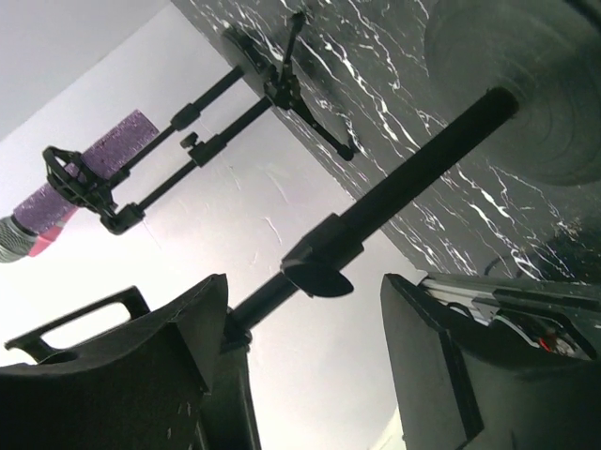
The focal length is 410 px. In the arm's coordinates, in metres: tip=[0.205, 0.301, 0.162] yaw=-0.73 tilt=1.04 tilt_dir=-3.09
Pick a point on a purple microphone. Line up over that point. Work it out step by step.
Purple microphone: at (17, 236)
Spot straight below the gripper: (584, 42)
Gap right in the picture ≈ -0.227 m
Gap up in the picture ≈ -0.305 m
Picture right, in the arm's axes = (cos(yaw), sin(yaw)) = (cos(-0.73), sin(-0.73)) = (0.745, -0.667)
Picture up, in the arm's axes = (-sin(yaw), cos(yaw)) = (0.667, 0.745)
Move = gap right × picture right + gap up × picture up = -0.227 × (0.745, -0.667) + (-0.305) × (0.667, 0.745) = (-0.373, -0.076) m
Goal = tip + move = (0.205, 0.301) + (-0.373, -0.076) = (-0.168, 0.225) m
Distance to move = √((-0.373)² + (-0.076)²) = 0.381 m
Already lined up (within 0.02 m)? 0.381 ≥ 0.02, so no
